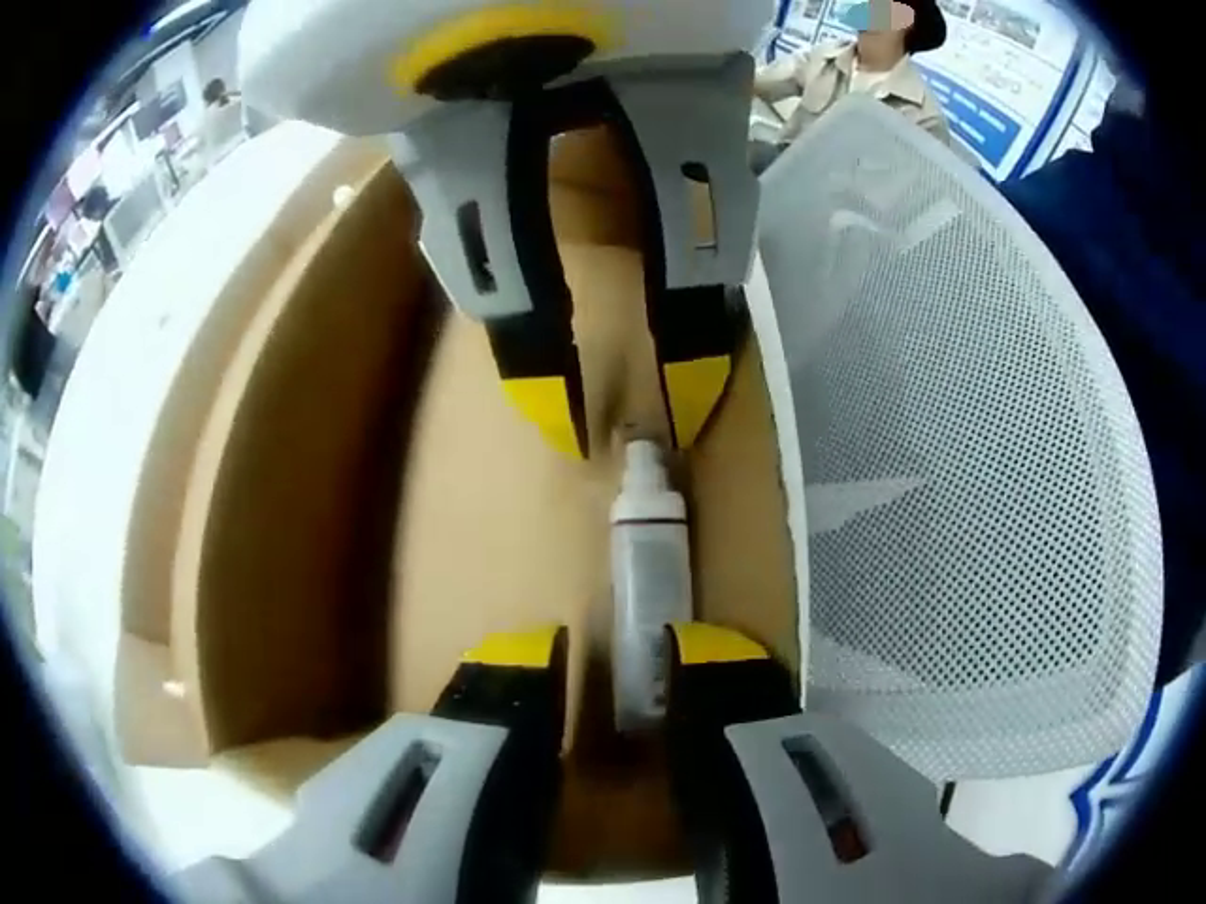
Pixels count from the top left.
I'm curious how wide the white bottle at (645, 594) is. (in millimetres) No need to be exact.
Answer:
about 26mm
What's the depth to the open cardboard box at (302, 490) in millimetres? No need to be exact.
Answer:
about 111mm
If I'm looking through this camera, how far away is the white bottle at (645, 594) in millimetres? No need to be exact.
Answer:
about 125mm
